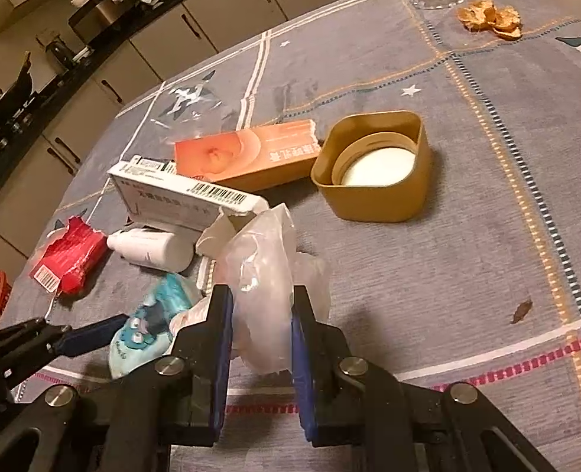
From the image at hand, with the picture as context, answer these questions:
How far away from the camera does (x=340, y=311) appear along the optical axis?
0.608ft

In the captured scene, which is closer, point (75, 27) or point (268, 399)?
point (268, 399)

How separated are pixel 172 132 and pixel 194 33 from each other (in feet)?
4.230

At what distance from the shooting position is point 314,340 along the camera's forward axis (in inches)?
3.65

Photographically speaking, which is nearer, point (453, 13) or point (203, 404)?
point (203, 404)

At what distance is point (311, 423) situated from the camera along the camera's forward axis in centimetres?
6.9

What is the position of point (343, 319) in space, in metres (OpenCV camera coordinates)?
(0.027, 0.043, 0.182)

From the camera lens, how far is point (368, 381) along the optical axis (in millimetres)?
76

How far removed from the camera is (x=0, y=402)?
133 mm

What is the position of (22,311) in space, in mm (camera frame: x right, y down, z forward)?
(-313, 98, 338)

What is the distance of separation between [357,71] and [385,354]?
0.856 feet

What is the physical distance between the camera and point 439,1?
1.055 ft

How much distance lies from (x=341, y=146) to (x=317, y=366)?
17.7 centimetres

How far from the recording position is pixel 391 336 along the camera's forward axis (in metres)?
0.164

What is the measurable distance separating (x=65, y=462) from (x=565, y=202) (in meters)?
0.221

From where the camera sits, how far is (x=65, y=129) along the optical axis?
3.595 feet

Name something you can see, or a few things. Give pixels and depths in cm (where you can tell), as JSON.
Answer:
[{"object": "crumpled clear-and-pink plastic bag", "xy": [262, 266]}, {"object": "white disc", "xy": [374, 166], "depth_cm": 23.0}, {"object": "orange box", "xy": [249, 154], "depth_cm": 24.0}]

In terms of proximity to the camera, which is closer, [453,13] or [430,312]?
[430,312]
